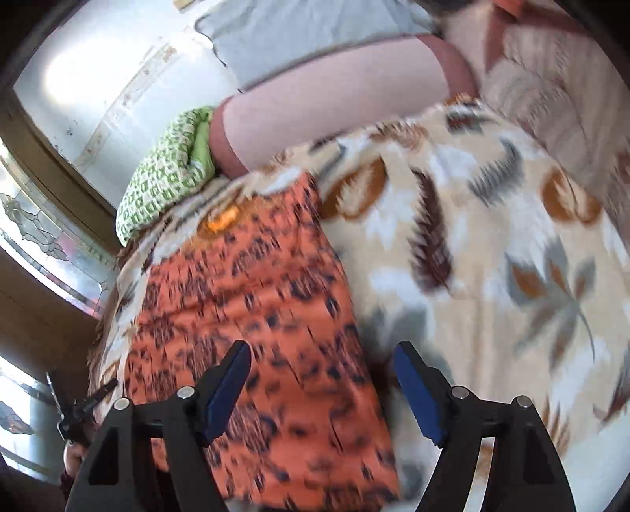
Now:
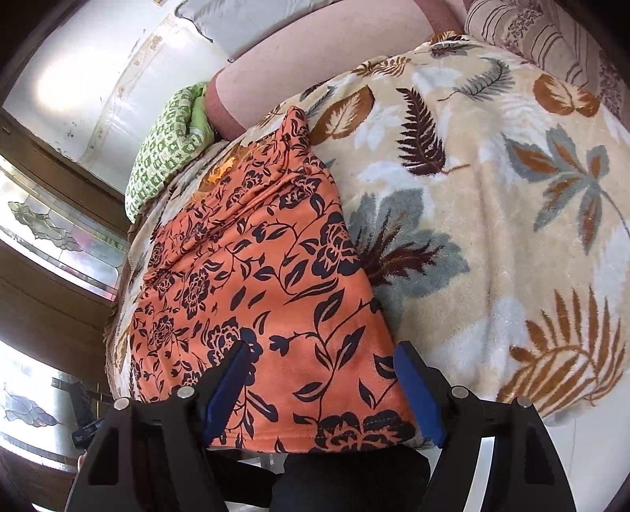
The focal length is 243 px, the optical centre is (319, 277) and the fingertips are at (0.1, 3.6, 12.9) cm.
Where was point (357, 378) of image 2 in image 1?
[361, 462]
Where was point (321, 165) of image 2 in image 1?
[334, 257]
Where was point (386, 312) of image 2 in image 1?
[388, 417]
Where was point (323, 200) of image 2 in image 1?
[338, 304]
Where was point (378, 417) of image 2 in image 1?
[374, 490]
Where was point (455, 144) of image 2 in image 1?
[463, 263]
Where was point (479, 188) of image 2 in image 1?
[476, 319]
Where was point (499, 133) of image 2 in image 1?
[503, 252]
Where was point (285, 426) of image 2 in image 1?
[295, 489]
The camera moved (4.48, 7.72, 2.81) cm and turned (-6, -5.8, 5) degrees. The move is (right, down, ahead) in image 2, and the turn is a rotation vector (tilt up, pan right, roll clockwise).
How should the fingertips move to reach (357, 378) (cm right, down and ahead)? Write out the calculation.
Match in image 1: (361, 462)
Lens distortion: too large to triangulate
Depth ≈ 15.6 cm
Right of the camera ≈ 2.7 cm
Down from the camera ≈ 7.0 cm
Offset = (right, down, depth) − fingertips = (2.7, 7.0, 15.6) − (0.1, 3.6, 12.9) = (2.6, 3.4, 2.7) cm
Is that point where the fingertips would close? no
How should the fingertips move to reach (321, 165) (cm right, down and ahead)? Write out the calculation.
Match in image 1: (334, 257)
Lens distortion: too large to triangulate
Depth ≈ 27.8 cm
Right of the camera ≈ 0.2 cm
Down from the camera ≈ -13.9 cm
Offset = (right, down, depth) − fingertips = (0.2, -13.9, 27.8) − (0.1, 3.6, 12.9) = (0.1, -17.5, 14.9) cm
Is that point where the fingertips would close? no
